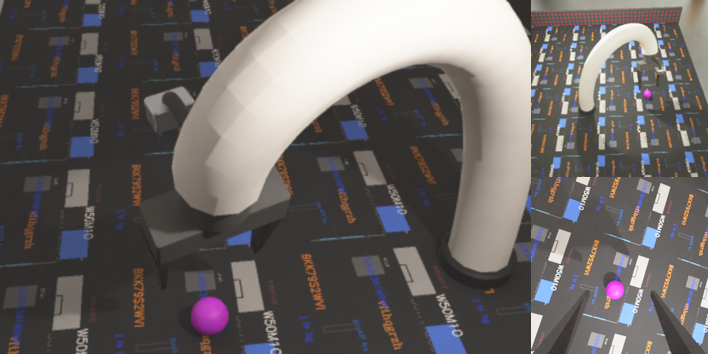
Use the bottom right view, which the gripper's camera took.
- distance to pixel (613, 301) minus distance to the ball at pixel (615, 289): 38 mm
- distance to pixel (707, 289) minus distance to pixel (542, 205): 37 mm
- lens-to-pixel (560, 243) distance: 229 mm
- pixel (671, 269) distance from lens: 255 mm
- distance camera to pixel (580, 341): 229 mm
- range to pixel (603, 225): 240 mm
